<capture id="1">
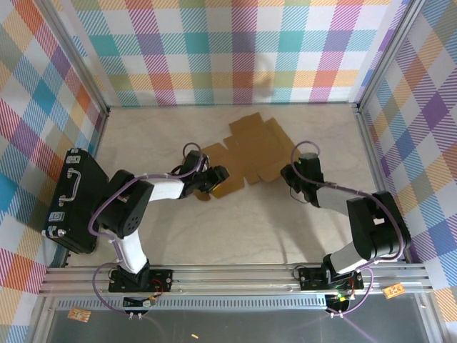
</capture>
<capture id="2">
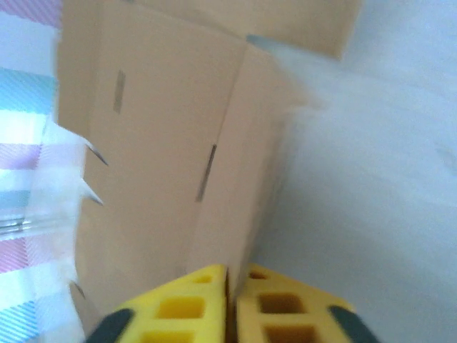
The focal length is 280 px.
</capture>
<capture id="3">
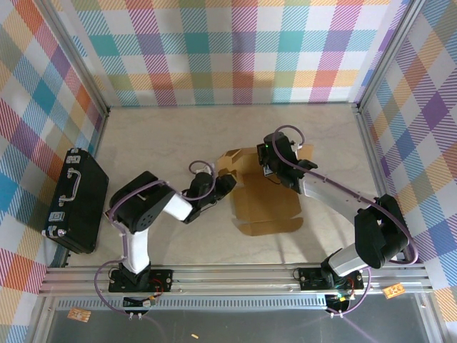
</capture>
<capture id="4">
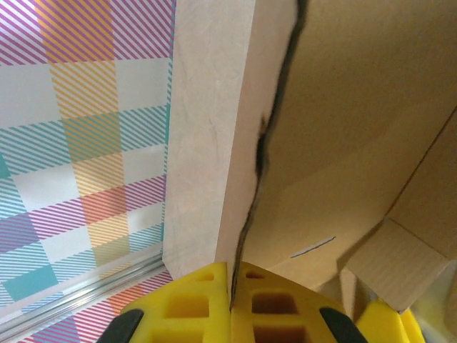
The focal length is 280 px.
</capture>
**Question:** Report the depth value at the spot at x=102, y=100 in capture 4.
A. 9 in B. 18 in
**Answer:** B. 18 in

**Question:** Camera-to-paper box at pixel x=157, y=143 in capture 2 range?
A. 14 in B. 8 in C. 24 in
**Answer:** B. 8 in

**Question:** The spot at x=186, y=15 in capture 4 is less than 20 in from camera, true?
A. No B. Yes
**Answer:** B. Yes

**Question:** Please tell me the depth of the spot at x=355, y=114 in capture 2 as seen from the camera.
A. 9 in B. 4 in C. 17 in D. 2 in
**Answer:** B. 4 in

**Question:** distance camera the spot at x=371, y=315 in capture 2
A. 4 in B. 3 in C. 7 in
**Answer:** A. 4 in

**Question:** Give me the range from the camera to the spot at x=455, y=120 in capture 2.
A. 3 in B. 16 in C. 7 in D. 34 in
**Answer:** A. 3 in

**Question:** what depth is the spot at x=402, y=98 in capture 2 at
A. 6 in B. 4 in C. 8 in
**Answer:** B. 4 in

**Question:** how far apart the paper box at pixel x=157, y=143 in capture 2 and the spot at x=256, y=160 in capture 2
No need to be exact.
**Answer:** 4 in

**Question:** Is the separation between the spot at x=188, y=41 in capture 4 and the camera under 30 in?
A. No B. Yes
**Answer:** B. Yes

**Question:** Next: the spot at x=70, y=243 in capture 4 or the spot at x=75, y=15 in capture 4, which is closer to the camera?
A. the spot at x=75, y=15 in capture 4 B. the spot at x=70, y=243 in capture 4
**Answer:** A. the spot at x=75, y=15 in capture 4

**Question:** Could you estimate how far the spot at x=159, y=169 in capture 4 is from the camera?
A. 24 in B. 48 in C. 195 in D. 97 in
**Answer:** A. 24 in

